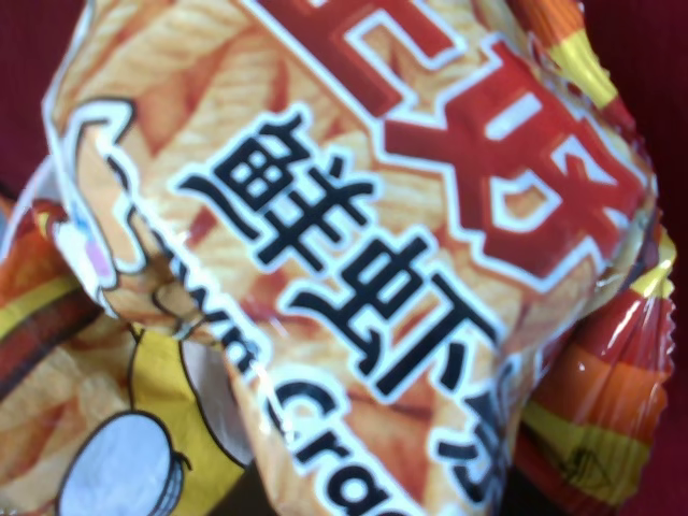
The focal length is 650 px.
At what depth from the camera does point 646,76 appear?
0.261 m

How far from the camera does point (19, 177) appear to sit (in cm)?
27.4

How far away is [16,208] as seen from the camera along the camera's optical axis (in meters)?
0.249

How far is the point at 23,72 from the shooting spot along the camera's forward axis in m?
0.264

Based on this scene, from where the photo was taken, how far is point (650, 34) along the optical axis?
25.6 cm

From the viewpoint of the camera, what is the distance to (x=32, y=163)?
0.894 feet

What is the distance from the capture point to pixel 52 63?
0.263m

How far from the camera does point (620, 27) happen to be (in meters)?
0.256

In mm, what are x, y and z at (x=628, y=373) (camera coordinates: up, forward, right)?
(-17, 98, 43)

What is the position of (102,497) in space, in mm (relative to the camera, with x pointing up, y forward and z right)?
(-30, 83, -30)

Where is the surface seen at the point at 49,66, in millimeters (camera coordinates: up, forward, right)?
(79, 263, -118)

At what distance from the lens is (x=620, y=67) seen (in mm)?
260
